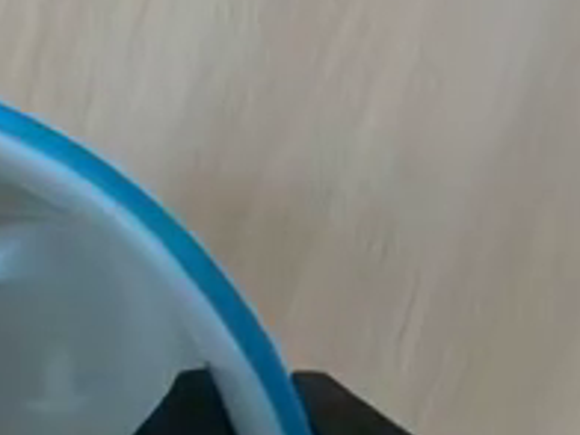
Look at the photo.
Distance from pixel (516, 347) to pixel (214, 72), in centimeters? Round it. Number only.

8

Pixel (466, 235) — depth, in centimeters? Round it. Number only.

18

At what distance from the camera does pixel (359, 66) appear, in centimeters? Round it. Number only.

18

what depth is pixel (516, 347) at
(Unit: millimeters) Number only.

180

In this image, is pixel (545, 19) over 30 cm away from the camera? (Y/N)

N

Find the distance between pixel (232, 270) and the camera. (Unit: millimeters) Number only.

185

